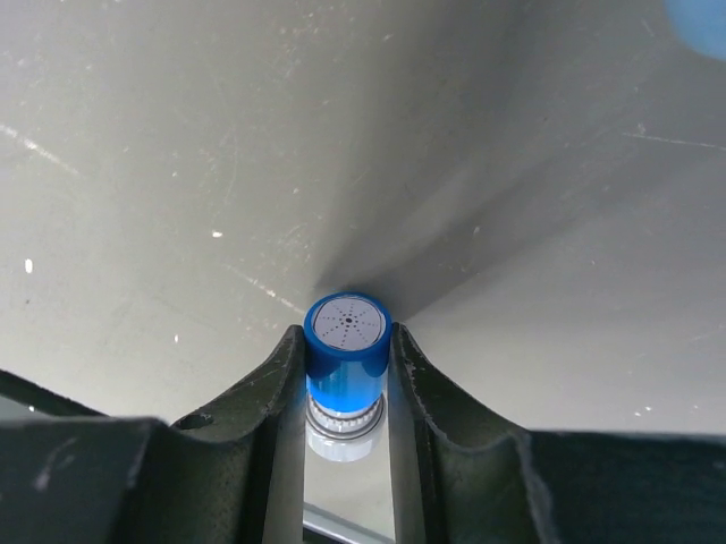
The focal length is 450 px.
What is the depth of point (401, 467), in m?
0.09
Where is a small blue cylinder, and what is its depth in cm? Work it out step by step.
Position in the image: (346, 325)
Opposite edges: (348, 292), (348, 411)
Size in pixels = 411 - 292 = 119 px
Real size ~ 3.8 cm
Distance from the camera = focal length * real size / size in pixels = 450 * 3.8 / 119 = 14.4 cm
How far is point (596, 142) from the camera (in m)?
0.10
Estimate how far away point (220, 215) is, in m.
0.14
